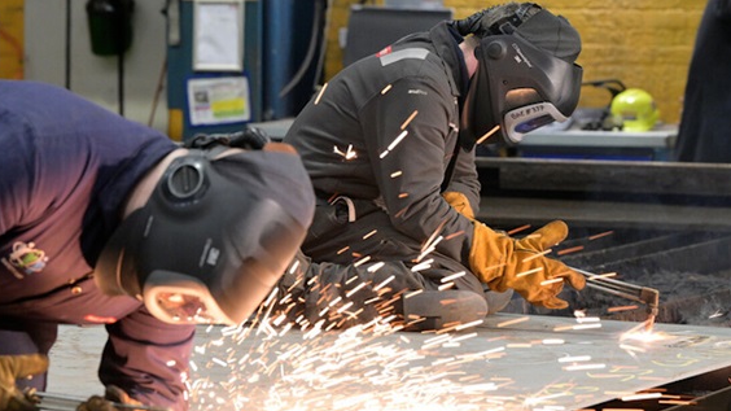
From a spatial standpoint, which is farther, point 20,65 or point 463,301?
point 20,65

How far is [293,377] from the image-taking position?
3.37 meters

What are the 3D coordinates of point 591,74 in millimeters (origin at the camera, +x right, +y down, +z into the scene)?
(1428, -827, 9934)

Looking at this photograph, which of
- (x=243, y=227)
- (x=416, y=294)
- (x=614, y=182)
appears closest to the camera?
(x=243, y=227)

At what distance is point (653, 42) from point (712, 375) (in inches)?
255

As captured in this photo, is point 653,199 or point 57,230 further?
point 653,199

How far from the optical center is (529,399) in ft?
10.2

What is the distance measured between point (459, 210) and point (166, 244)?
6.76 ft

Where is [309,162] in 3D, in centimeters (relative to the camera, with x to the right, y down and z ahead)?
(-15, -11, 419)

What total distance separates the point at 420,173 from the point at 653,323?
781mm

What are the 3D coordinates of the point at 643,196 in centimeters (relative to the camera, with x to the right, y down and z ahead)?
(118, -4, 665)

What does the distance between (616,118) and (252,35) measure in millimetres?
2158

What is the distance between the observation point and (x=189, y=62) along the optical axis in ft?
30.3

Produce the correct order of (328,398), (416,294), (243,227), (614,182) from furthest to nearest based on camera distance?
(614,182), (416,294), (328,398), (243,227)

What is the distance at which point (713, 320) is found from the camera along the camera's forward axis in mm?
4590

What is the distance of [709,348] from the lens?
378cm

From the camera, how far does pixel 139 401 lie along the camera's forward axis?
2688mm

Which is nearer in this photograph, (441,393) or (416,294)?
(441,393)

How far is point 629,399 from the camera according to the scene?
3.28 metres

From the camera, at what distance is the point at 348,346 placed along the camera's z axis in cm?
374

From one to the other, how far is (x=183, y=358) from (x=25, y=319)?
11.1 inches

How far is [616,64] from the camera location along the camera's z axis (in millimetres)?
9843

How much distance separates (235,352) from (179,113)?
714 centimetres
